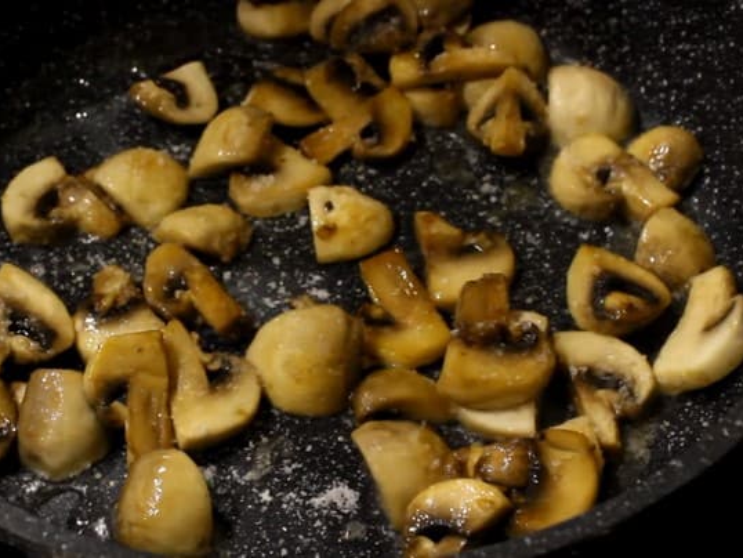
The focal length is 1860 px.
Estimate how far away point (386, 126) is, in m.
0.55
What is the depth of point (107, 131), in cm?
57.3
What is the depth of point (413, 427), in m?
0.49
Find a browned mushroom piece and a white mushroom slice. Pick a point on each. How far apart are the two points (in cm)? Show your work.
Browned mushroom piece: at (495, 350), depth ≈ 49.0 cm
White mushroom slice: at (205, 395), depth ≈ 49.4 cm
Gap across the image ≈ 7.7 cm
Depth gap = 49.4 - 49.0 = 0.4 cm
Total distance = √(gap across the image² + depth gap²) = √(7.7² + 0.4²) = 7.7 cm
